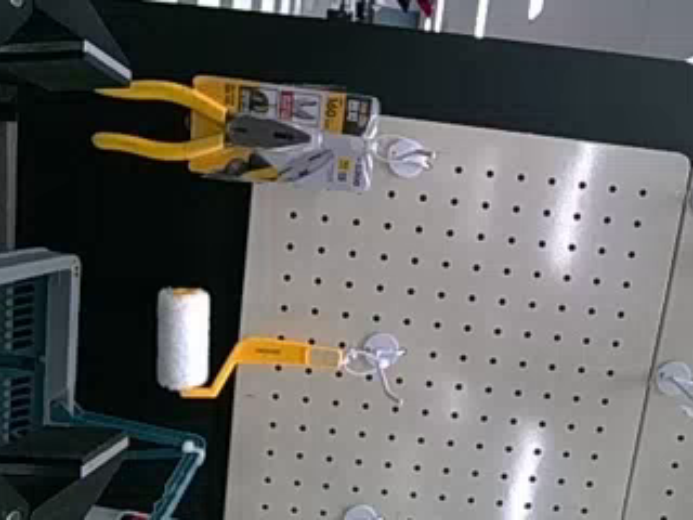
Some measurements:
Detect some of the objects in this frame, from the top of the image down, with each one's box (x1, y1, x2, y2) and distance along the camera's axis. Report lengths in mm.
- yellow-handled pliers: [91, 80, 310, 160], 336 mm
- white pegboard: [225, 117, 689, 520], 438 mm
- white hook: [368, 134, 437, 178], 419 mm
- white paint roller: [156, 288, 210, 390], 382 mm
- white hook: [342, 334, 407, 405], 440 mm

